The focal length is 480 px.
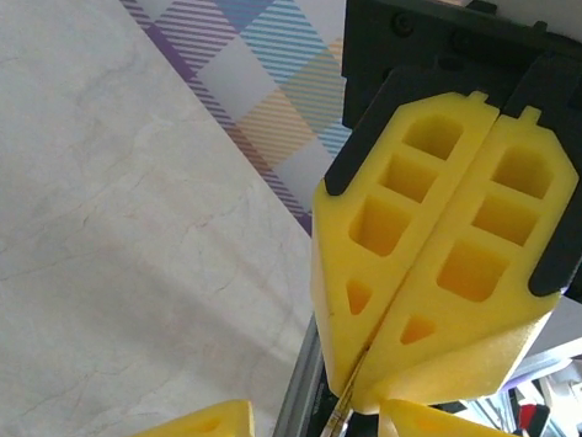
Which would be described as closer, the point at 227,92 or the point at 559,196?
the point at 559,196

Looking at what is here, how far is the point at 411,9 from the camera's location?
11.9cm

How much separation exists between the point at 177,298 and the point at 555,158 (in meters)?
0.377

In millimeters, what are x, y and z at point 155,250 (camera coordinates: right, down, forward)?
(-121, 29, 438)

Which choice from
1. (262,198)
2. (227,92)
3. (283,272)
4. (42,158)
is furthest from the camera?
(227,92)

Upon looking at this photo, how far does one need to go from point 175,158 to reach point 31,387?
0.300m

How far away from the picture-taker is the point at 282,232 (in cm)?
64.0

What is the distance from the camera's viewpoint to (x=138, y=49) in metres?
0.600

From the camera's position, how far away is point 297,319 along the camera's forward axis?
0.560 meters

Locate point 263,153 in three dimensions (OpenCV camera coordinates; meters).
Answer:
(-0.040, -0.098, 0.745)

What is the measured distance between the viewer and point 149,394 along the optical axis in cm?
35.1

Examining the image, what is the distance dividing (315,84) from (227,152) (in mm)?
163

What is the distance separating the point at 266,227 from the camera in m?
0.614

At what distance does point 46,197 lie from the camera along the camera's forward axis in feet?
1.234

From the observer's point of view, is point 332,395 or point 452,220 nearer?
point 452,220

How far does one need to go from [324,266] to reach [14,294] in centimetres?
29.3

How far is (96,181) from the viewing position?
426 mm

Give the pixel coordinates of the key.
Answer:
[336, 432]
